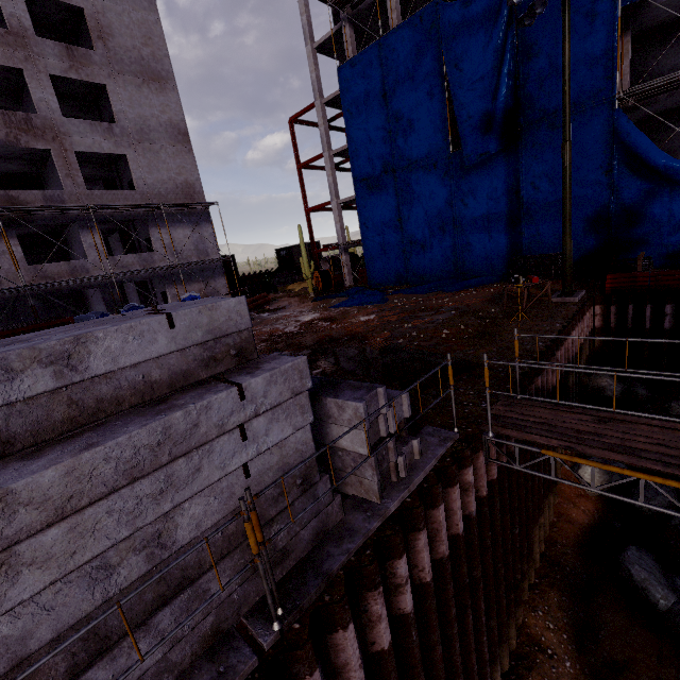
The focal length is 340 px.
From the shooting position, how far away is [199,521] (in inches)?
118

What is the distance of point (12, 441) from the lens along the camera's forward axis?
257 cm

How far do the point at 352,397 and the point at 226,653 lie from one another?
2.71 m

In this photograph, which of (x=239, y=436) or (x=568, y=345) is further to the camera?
(x=568, y=345)

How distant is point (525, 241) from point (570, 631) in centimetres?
1798

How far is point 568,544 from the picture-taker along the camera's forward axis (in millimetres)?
9477

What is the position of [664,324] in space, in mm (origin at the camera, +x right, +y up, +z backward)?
(11576, 549, -12125)

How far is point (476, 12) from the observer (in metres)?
17.9

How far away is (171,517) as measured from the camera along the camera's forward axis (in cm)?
283

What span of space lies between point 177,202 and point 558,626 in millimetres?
29009

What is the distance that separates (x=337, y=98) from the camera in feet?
92.5

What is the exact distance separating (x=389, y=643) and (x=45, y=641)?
3487 mm

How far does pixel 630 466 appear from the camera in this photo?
11000 millimetres

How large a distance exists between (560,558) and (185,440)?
1084cm

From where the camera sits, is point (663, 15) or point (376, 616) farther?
point (663, 15)

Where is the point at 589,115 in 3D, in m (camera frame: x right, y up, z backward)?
(11.94, 10.77, -16.30)

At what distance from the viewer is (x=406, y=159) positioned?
75.7 feet

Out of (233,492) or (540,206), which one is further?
(540,206)

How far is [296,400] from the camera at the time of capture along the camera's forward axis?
3.72 m

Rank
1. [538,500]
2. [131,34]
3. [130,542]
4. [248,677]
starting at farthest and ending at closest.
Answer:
[131,34] > [538,500] > [248,677] > [130,542]

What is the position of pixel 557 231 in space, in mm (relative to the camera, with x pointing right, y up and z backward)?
(11833, 5931, -18516)

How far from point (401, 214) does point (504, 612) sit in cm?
2285

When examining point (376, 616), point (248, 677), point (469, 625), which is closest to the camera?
point (248, 677)
